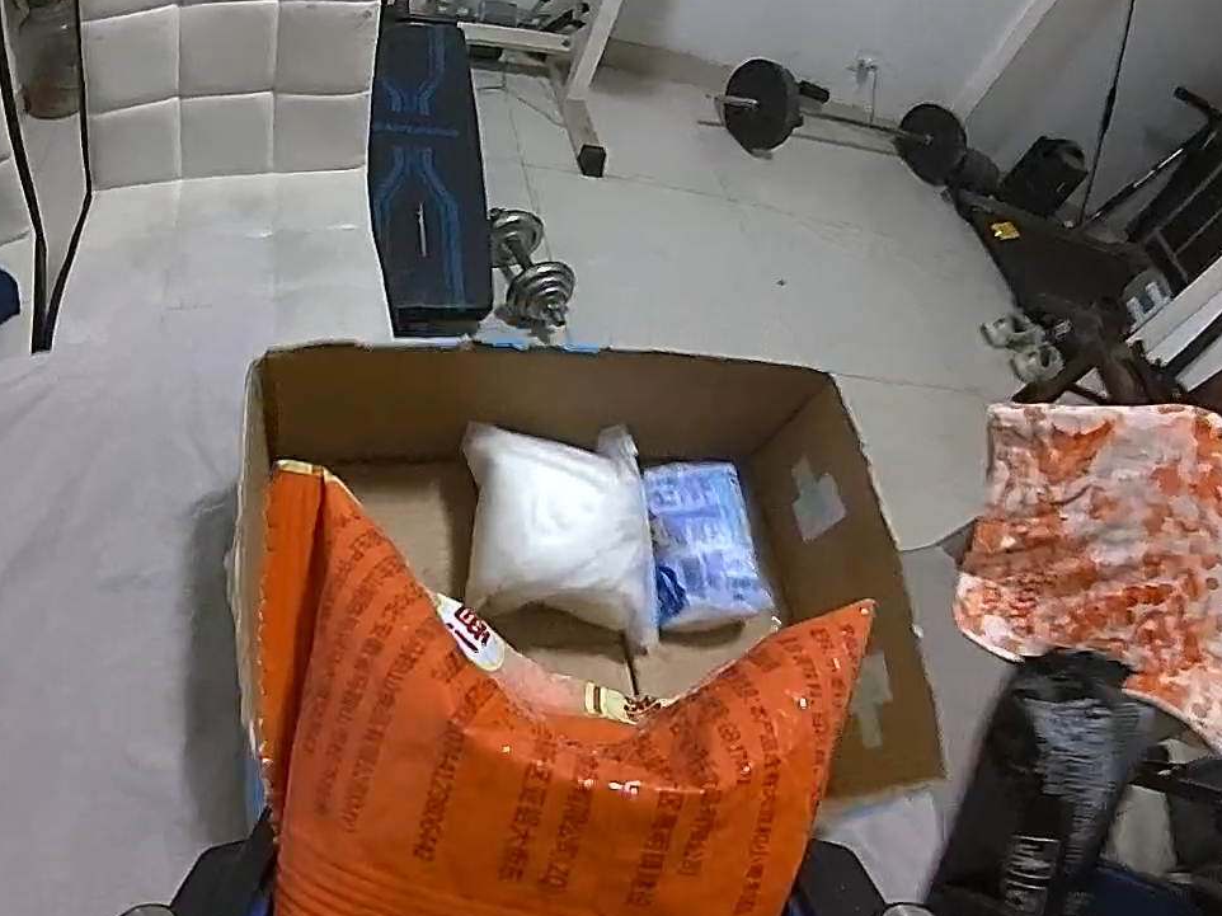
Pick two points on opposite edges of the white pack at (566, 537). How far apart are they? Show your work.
Real span ≈ 10.2 cm
Opposite edges: (472, 540), (649, 535)
Span in pixels = √((649 − 472)² + (540 − 535)²) = 177 px
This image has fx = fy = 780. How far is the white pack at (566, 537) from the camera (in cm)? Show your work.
Distance from the camera = focal length × real span / span in pixels = 780 × 10.2 / 177 = 44.9 cm
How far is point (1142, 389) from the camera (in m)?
1.451
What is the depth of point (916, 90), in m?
2.169
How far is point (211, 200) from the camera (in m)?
0.931
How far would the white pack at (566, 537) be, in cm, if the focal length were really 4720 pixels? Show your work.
Distance from the camera = focal length × real span / span in pixels = 4720 × 10.2 / 177 = 272.0 cm
